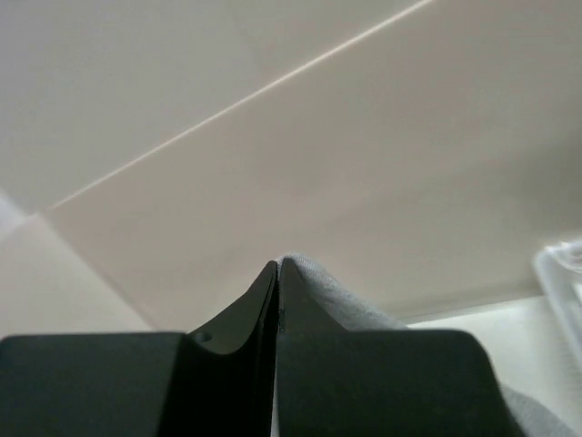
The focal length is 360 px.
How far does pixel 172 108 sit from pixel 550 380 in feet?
2.433

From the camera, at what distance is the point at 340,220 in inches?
25.97

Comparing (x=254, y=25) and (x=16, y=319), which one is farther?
(x=16, y=319)

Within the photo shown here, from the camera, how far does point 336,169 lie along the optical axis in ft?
1.961

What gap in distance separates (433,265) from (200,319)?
0.615 meters

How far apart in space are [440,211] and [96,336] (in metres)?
0.631

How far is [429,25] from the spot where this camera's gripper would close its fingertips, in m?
0.438

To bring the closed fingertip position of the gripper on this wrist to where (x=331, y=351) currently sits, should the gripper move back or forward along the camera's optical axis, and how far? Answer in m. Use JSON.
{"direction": "back", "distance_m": 0.116}

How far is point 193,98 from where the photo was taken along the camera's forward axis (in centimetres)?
58.0

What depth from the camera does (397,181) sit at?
0.587 m

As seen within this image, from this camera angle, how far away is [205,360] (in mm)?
41

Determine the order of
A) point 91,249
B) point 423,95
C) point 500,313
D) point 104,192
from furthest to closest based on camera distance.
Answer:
point 91,249 > point 104,192 > point 500,313 > point 423,95

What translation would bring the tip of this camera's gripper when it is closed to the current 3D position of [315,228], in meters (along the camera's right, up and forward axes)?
(0.048, 0.007, 0.533)

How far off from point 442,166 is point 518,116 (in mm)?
119

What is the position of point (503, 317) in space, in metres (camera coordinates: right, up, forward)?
(0.394, -0.179, 0.662)

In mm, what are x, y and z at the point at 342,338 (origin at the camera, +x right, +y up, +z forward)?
(5, -11, 35)

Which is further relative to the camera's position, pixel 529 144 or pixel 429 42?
pixel 529 144

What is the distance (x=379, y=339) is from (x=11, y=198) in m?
1.007

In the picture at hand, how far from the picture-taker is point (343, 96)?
0.522 metres

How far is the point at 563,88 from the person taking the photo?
455 millimetres

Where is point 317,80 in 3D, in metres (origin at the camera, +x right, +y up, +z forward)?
(0.037, 0.205, 0.518)

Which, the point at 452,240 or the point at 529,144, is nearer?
the point at 529,144

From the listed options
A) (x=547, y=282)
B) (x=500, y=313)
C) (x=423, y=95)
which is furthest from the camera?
(x=500, y=313)

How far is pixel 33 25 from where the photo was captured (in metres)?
0.564

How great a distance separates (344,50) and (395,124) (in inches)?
5.06

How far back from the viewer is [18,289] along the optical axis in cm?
77.6

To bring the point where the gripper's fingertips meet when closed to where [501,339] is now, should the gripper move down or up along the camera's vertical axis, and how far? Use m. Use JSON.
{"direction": "down", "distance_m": 0.190}
